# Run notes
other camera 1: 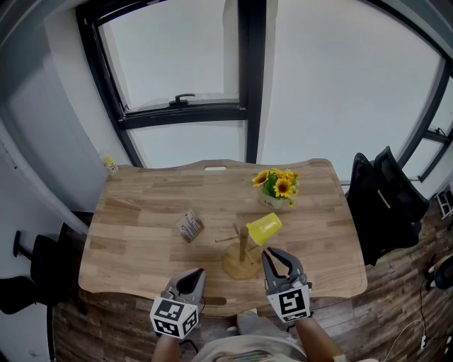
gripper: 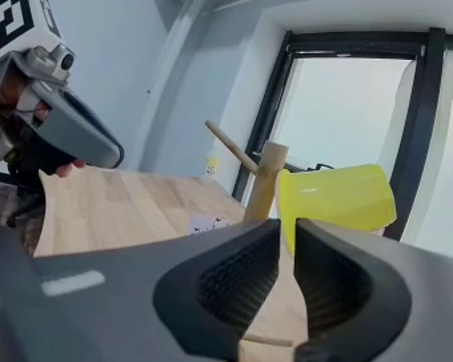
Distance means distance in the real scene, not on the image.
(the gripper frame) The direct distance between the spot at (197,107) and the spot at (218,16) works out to 81.1 cm.
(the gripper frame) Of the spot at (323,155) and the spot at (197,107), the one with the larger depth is the spot at (197,107).
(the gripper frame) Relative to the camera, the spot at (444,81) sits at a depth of 44.9 cm.
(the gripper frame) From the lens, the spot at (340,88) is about 87.4 cm away.
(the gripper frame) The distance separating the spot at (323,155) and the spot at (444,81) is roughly 71.0 cm.
